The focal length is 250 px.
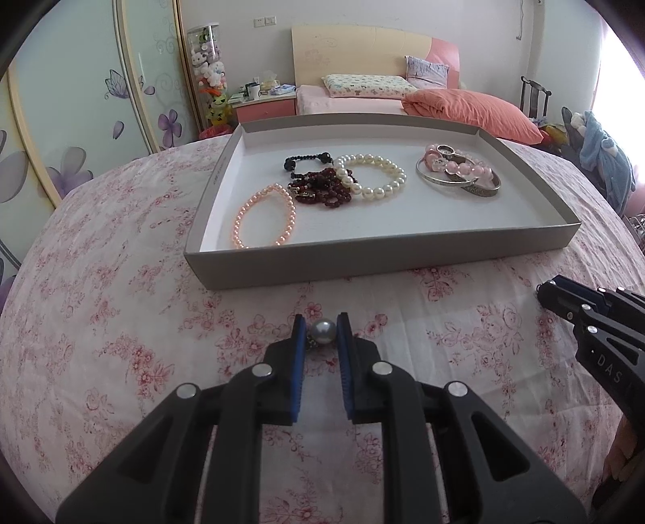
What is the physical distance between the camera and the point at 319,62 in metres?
1.467

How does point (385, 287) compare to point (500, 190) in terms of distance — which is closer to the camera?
point (385, 287)

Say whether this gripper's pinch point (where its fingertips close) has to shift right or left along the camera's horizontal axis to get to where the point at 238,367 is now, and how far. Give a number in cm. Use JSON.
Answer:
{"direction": "left", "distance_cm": 4.3}

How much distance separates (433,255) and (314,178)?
11.4 cm

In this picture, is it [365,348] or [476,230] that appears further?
[476,230]

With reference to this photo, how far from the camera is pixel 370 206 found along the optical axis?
188mm

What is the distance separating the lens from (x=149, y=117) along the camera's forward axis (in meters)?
0.988

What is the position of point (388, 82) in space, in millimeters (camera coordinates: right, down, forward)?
(483, -1302, 1396)

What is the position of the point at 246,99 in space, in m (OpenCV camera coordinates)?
(-0.550, -1.196, 1.469)

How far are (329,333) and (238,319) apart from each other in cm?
5.2

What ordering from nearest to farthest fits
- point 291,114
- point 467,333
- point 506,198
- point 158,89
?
point 467,333, point 506,198, point 158,89, point 291,114

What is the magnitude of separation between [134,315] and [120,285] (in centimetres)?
3.8

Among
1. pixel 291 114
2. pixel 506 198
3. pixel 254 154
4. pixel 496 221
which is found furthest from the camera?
pixel 291 114

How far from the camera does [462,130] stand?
264 mm

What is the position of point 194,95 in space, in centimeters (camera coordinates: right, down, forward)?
(-106.3, -139.9, 151.0)

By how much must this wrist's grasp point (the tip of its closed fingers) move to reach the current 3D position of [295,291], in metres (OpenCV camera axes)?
(-0.015, -0.018, 0.013)

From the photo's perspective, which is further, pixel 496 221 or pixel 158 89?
pixel 158 89

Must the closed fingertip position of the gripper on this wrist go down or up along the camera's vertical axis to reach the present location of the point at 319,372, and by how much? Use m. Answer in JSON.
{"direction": "down", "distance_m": 0.019}

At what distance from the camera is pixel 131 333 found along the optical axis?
0.123 metres

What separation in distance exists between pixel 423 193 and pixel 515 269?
0.338ft

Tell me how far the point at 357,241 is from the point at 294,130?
204 mm

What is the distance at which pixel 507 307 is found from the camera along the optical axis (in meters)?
0.128

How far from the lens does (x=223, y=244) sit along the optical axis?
164 mm

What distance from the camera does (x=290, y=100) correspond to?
1.483 m

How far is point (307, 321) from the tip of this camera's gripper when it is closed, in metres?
0.008

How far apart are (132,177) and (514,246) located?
1.467 ft

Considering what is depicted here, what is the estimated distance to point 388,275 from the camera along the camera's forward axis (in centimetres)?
14.7
